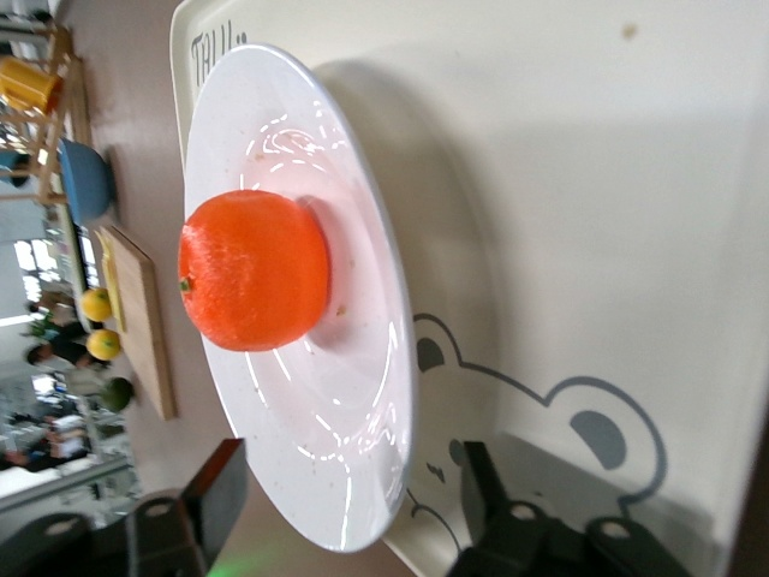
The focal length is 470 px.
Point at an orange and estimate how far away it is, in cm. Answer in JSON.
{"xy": [252, 245], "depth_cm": 18.7}
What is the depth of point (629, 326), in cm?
11.3
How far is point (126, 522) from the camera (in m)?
0.11
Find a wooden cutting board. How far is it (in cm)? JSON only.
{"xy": [142, 341], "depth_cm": 67.7}
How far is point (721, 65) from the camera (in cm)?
8.9
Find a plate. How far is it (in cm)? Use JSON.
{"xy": [319, 405], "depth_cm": 24.3}
